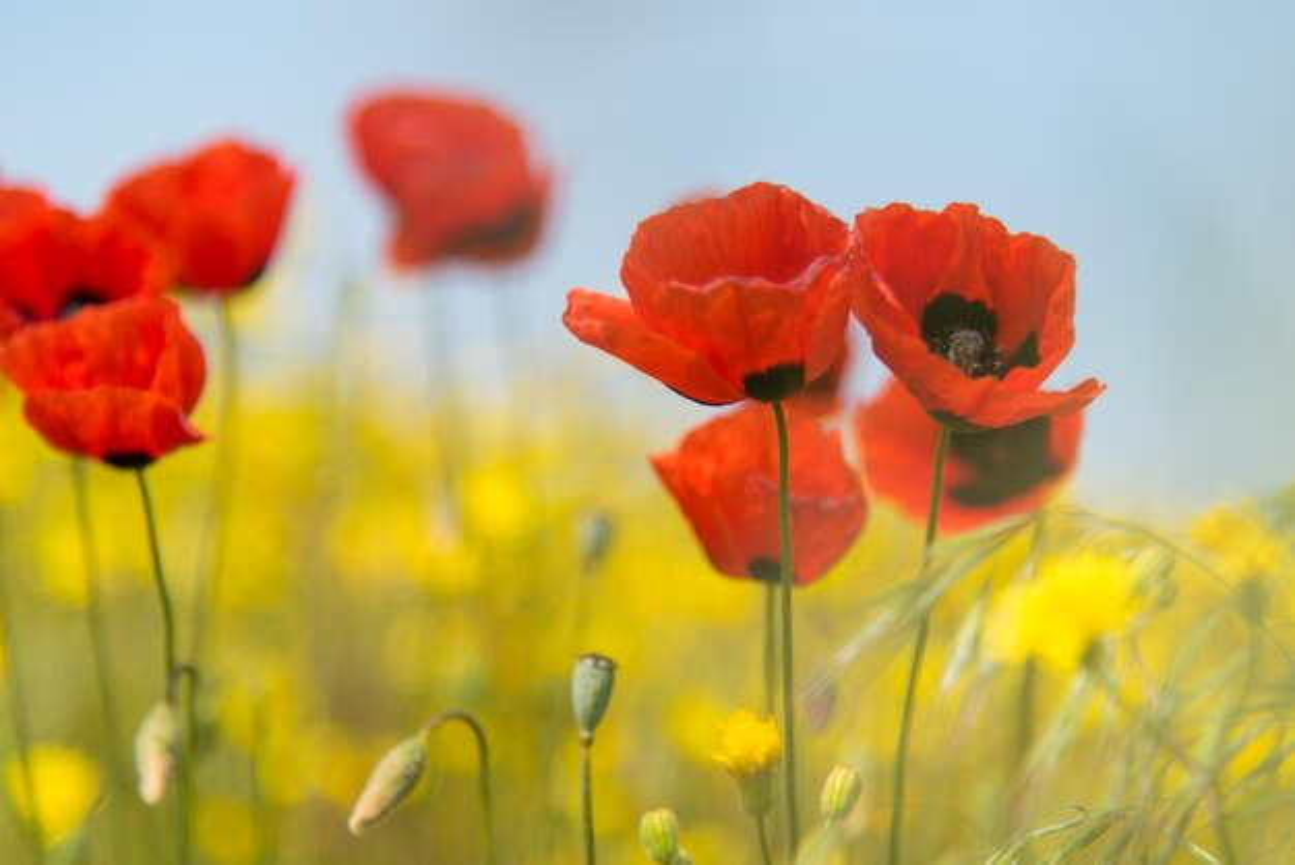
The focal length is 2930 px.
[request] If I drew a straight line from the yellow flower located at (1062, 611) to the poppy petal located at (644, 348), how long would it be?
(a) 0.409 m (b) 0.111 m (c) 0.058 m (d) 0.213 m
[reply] (b)
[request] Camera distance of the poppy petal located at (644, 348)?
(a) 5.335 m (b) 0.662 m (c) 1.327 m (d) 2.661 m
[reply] (b)
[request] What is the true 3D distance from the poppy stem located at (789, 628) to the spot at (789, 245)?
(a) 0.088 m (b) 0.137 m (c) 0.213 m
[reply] (a)
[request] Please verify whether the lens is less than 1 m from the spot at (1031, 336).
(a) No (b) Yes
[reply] (b)
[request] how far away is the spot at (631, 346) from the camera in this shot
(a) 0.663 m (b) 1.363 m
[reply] (a)
